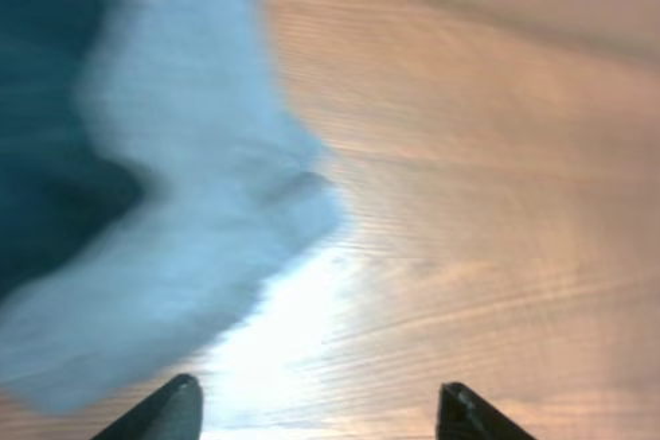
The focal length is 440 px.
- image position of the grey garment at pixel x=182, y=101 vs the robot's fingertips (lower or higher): higher
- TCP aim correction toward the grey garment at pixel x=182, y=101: left by 72 millimeters, then up by 38 millimeters
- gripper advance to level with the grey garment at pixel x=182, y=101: 164 millimeters
